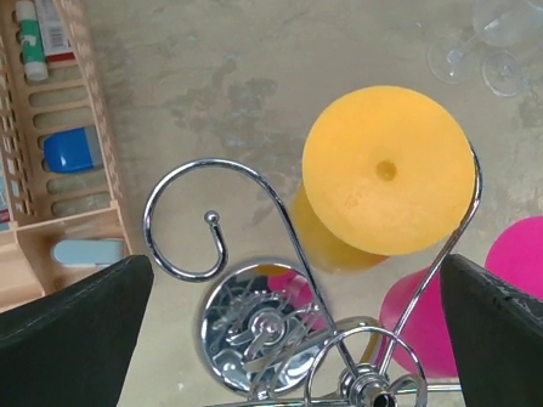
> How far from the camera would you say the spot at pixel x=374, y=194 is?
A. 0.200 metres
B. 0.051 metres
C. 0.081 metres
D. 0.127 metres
A. 0.200 metres
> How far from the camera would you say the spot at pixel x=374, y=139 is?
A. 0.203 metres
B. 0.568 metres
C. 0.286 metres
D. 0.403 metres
A. 0.203 metres
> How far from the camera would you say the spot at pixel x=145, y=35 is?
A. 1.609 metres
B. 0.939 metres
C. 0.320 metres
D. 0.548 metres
D. 0.548 metres
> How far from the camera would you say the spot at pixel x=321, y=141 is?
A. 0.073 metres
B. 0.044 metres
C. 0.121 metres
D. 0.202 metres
D. 0.202 metres
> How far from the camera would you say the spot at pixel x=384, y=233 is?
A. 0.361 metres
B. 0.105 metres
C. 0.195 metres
C. 0.195 metres
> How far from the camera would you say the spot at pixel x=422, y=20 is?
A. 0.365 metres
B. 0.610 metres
B. 0.610 metres
